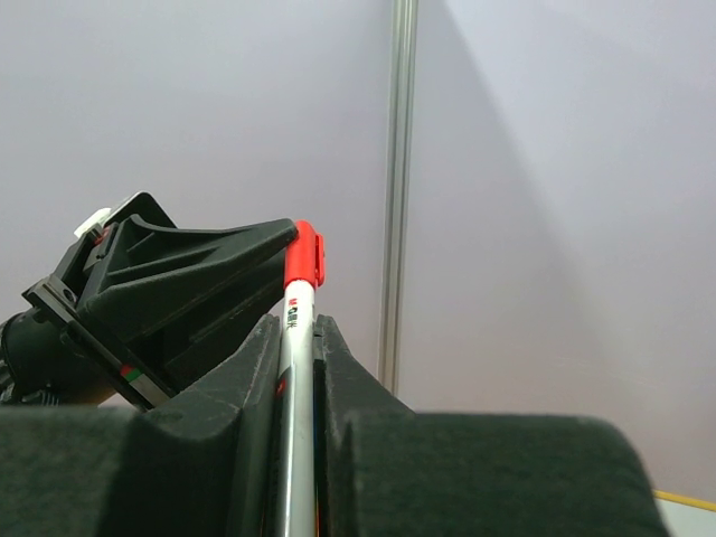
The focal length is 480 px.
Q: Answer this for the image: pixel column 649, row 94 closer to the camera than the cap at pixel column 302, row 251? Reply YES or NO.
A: NO
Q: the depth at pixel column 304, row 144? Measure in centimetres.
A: about 79.1 centimetres
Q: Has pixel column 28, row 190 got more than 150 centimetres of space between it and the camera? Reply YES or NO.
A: NO
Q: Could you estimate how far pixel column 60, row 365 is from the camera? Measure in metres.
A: about 0.194 metres
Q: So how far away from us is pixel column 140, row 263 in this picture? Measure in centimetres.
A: about 21.5 centimetres
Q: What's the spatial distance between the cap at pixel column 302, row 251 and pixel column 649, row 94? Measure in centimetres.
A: about 62.4 centimetres
